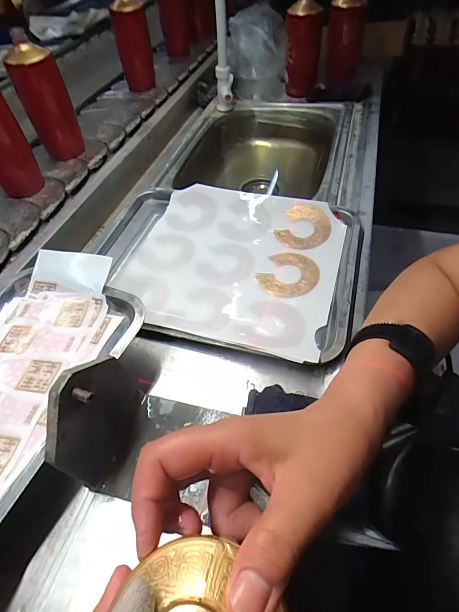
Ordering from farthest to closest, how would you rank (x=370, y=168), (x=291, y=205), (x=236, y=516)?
(x=370, y=168), (x=291, y=205), (x=236, y=516)

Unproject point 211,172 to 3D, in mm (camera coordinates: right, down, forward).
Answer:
(-45, -334, 874)

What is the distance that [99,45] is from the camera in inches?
42.60

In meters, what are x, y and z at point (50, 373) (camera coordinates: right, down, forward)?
(-0.186, 0.071, 0.363)

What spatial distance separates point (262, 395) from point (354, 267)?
242 millimetres

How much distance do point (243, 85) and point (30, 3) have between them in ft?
2.815

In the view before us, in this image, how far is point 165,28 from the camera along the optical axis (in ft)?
3.080

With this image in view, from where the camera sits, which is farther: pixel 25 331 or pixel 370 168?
pixel 370 168

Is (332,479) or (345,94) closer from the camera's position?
(332,479)

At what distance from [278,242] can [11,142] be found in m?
0.463

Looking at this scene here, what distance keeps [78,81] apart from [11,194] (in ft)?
2.027

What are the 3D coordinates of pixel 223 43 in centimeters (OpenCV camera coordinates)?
(-1.2, -53.0, 70.3)

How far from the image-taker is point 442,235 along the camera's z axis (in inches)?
45.33

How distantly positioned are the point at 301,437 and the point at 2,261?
520 mm

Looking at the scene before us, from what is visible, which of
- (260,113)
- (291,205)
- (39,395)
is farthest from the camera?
(260,113)

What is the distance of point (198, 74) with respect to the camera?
833 millimetres

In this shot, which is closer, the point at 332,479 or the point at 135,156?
the point at 332,479

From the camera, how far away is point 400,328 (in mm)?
273

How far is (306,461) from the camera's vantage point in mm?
170

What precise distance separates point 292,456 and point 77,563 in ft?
0.832

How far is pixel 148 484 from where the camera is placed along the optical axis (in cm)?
16.7

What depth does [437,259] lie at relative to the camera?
13.23 inches

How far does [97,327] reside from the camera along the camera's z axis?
15.53 inches
